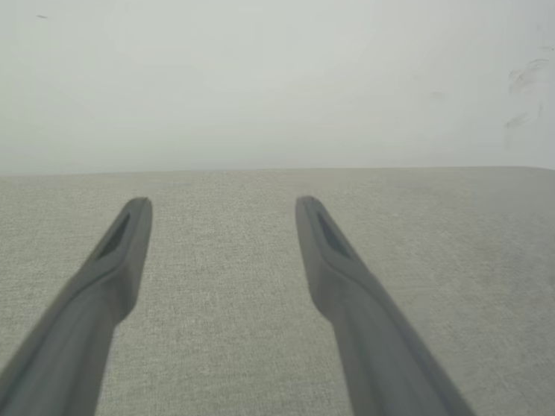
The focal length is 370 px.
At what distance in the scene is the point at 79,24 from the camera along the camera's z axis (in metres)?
0.469

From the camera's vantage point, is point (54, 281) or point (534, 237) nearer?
point (54, 281)

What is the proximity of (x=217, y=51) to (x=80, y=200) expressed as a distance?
1.029 ft

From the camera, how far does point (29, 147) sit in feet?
1.762

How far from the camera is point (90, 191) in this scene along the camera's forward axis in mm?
383

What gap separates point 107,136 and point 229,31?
10.03 inches

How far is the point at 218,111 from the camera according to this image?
1.933 feet

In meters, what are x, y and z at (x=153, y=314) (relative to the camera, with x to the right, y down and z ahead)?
(-0.086, 0.073, 0.251)

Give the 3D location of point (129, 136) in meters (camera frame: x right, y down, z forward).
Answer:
(-0.241, -0.119, 0.570)

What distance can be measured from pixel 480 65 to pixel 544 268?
46.7cm

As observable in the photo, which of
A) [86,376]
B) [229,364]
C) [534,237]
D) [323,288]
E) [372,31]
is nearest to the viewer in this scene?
[86,376]

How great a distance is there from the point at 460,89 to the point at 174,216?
59.9cm

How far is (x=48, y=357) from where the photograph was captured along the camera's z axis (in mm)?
58

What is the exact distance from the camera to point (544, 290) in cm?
32.8

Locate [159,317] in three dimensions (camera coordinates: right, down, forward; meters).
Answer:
(-0.081, 0.075, 0.249)

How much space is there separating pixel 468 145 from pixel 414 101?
175mm

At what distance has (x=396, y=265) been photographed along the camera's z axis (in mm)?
331

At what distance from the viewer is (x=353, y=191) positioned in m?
0.440

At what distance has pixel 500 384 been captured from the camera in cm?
24.8

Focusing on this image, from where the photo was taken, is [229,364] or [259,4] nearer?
[229,364]

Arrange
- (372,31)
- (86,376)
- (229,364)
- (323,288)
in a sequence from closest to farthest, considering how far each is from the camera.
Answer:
(86,376) < (323,288) < (229,364) < (372,31)

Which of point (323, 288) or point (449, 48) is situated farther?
point (449, 48)

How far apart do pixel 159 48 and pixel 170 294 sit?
403 mm
